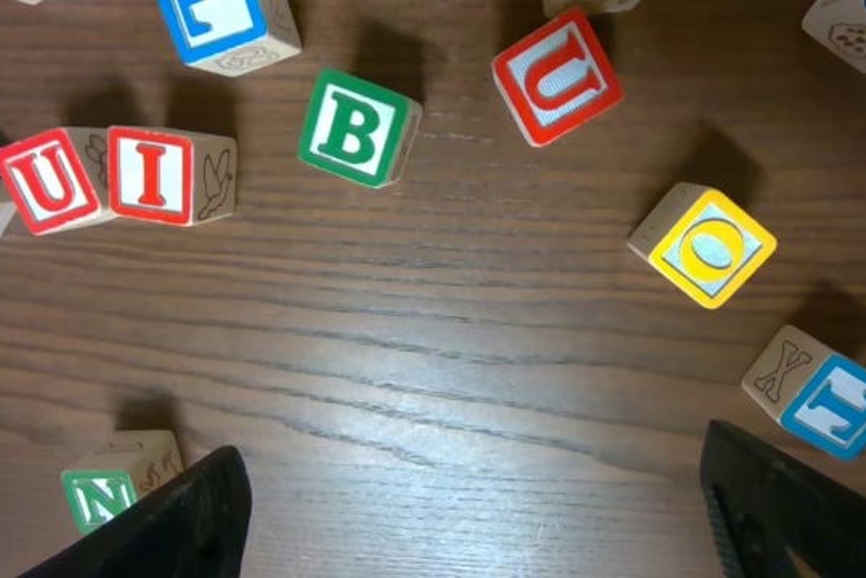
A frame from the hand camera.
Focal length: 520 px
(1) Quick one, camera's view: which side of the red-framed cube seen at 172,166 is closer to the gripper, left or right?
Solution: right
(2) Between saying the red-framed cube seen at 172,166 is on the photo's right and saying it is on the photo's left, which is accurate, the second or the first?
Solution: the second
